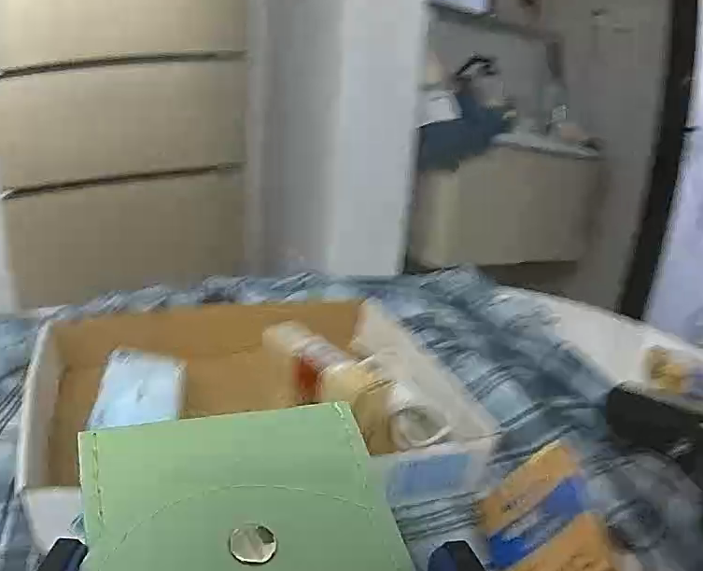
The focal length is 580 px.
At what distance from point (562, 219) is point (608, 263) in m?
0.39

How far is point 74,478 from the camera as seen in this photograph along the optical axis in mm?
268

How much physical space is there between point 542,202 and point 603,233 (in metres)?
0.49

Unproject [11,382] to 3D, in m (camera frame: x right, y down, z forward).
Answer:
(-0.237, 0.061, 0.348)

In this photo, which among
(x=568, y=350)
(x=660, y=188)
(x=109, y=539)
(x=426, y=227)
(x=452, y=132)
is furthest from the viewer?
(x=660, y=188)

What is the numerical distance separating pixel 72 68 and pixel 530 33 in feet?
5.79

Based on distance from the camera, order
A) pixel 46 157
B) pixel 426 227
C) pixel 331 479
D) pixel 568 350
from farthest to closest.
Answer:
1. pixel 426 227
2. pixel 46 157
3. pixel 568 350
4. pixel 331 479

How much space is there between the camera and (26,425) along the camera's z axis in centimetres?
24.1

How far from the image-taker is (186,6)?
40.54 inches

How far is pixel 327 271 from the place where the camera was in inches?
60.03

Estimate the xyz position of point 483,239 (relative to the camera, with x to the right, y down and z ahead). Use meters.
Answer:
(0.400, -0.148, 1.719)

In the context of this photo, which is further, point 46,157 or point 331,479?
point 46,157

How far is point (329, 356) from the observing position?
0.31 metres

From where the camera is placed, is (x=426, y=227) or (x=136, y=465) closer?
(x=136, y=465)

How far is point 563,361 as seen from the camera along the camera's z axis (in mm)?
386

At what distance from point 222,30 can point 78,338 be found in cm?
92.1

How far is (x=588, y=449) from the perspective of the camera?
0.34 m

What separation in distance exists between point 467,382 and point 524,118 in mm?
2045

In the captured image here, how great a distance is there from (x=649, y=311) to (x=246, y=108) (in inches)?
64.18

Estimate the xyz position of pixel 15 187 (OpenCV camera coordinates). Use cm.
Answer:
(-64.8, -22.3, 98.9)

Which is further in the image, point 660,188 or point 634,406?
point 660,188

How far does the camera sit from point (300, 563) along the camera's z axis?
0.11 meters

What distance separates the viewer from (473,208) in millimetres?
1646
